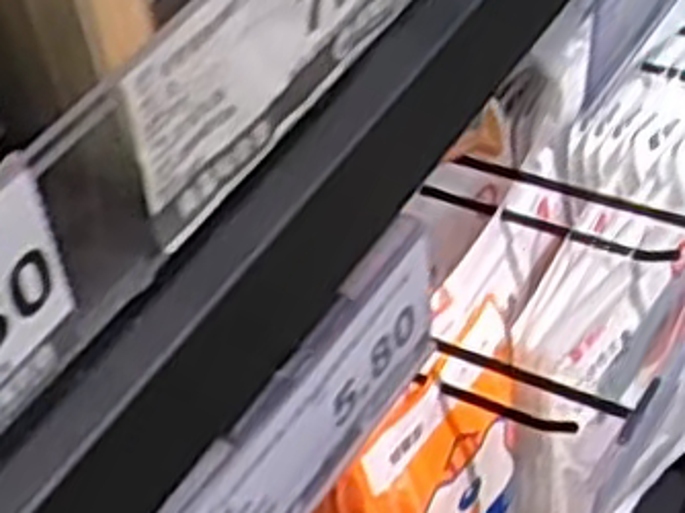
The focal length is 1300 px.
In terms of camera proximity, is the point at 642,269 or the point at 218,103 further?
the point at 642,269

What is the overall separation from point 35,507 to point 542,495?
2.427 feet

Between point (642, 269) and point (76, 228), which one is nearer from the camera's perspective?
point (76, 228)

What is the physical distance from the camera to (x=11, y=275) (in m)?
0.198

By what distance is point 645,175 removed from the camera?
825mm

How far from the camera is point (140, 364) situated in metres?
0.218

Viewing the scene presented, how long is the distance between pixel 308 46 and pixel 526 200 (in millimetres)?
556

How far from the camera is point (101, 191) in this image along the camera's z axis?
0.237 m

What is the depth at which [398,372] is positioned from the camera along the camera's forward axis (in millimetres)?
317

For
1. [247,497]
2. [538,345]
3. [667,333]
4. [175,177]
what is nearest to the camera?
[175,177]

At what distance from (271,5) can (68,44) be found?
0.037 m

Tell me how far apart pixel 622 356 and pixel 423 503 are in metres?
0.172

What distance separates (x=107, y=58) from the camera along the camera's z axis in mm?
221

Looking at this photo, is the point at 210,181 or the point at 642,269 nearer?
the point at 210,181

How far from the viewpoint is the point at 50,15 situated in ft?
0.715

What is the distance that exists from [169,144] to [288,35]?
0.118ft

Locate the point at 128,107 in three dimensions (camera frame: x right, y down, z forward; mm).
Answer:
(-34, -23, 209)

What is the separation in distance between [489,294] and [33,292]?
649 mm

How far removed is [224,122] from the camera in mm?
233

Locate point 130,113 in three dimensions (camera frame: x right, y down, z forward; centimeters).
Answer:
(-3.4, -2.2, 21.0)

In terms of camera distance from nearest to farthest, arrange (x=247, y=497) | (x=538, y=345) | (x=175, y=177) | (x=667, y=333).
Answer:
(x=175, y=177) < (x=247, y=497) < (x=538, y=345) < (x=667, y=333)

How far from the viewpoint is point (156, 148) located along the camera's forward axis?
220 millimetres

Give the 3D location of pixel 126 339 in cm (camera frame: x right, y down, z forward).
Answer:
(-3.7, 1.4, 22.3)
